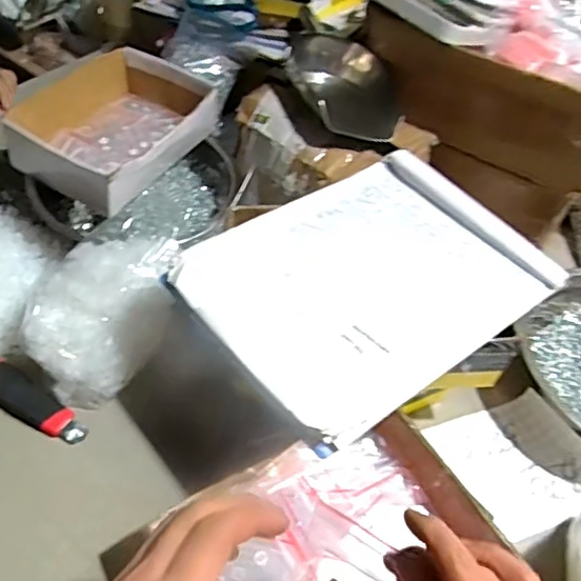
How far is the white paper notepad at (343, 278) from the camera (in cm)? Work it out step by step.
Opposite edges: (242, 366), (469, 197)
Real span ≈ 25.2 cm
Span in the image = √((469 − 242)² + (366 − 197)²) = 283 px
Focal length ≈ 610 px
Depth = focal length × real span / span in the image = 610 × 25.2 / 283 = 54.3 cm
